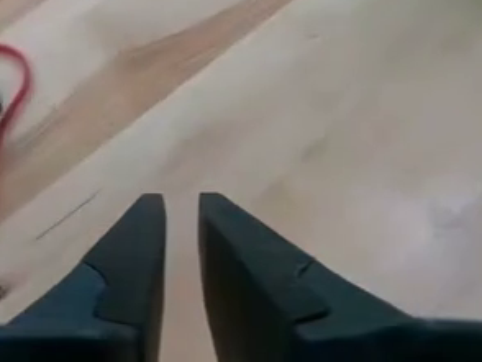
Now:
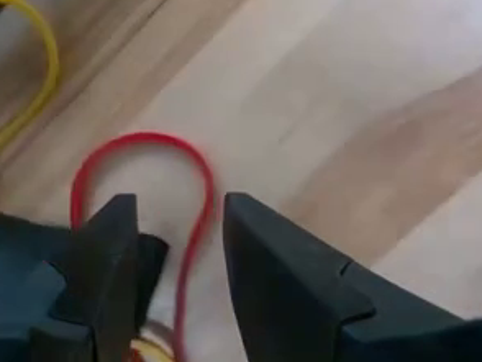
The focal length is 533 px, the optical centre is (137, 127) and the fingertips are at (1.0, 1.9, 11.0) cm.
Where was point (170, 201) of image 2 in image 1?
[2, 84]
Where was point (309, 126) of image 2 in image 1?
[90, 51]
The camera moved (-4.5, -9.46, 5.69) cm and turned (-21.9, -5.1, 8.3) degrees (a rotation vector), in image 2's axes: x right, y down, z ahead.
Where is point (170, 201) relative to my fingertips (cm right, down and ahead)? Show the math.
In image 1: (2, 84)
Lens distortion: small
Without the rotation = (2, 84) rotated by (21.9, 5.1, -8.3) degrees = (20, -116)
Disparity in y = -116 - 201 = -317 px
Pixels from centre = -116 - 127 = -243 px
Depth = (focal length * move down - pixels from centre * move ahead) / disparity = (533 * (-9.46) - (-243) * 5.69) / (-317) = (-5042.18 - (-1382.67)) / (-317) = -3659.51 / (-317) = 11.5 cm
Right of the camera = (x - centre x) * depth / focal length = (170 - 137) * 11.5 / 533 = 0.7 cm
Down from the camera = (y - centre y) * depth / focal length = (201 - 127) * 11.5 / 533 = 1.6 cm
From the fingertips = (right, down, depth) - fingertips = (0.7, 1.6, 11.5) - (1.0, 1.9, 11.0) = (-0.3, -0.3, 0.5) cm
Between the fingers? maybe
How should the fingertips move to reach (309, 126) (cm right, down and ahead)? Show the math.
In image 1: (90, 51)
Lens distortion: small
Without the rotation = (90, 51) rotated by (21.9, 5.1, -8.3) degrees = (107, -174)
Disparity in y = -174 - 126 = -300 px
Pixels from centre = -174 - 127 = -301 px
Depth = (focal length * move down - pixels from centre * move ahead) / disparity = (533 * (-9.46) - (-301) * 5.69) / (-300) = (-5042.18 - (-1712.69)) / (-300) = -3329.49 / (-300) = 11.1 cm
Right of the camera = (x - centre x) * depth / focal length = (309 - 137) * 11.1 / 533 = 3.6 cm
Down from the camera = (y - centre y) * depth / focal length = (126 - 127) * 11.1 / 533 = 0.0 cm
From the fingertips = (right, down, depth) - fingertips = (3.6, 0.0, 11.1) - (1.0, 1.9, 11.0) = (2.6, -1.9, 0.1) cm
Between the fingers? maybe
